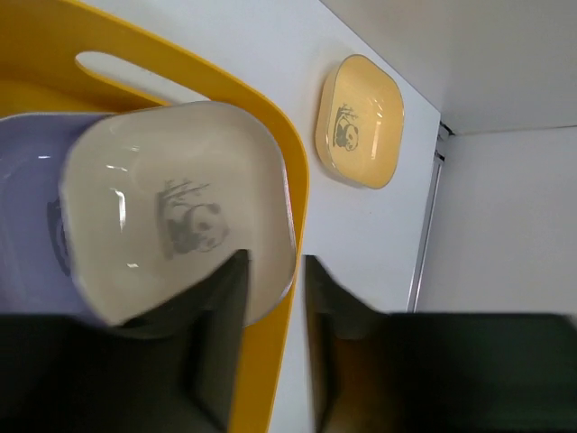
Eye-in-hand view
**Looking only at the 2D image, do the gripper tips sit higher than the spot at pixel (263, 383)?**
Yes.

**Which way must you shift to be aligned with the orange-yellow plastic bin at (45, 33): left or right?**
The orange-yellow plastic bin at (45, 33)? left.

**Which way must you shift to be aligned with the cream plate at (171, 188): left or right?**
The cream plate at (171, 188)? left.

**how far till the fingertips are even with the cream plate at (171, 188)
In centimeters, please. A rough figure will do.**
4 cm forward.

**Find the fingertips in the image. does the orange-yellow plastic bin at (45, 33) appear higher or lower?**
In the image, the orange-yellow plastic bin at (45, 33) appears higher than the fingertips.

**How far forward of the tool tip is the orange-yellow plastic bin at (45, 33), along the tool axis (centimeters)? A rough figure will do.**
8 cm along the approach axis.

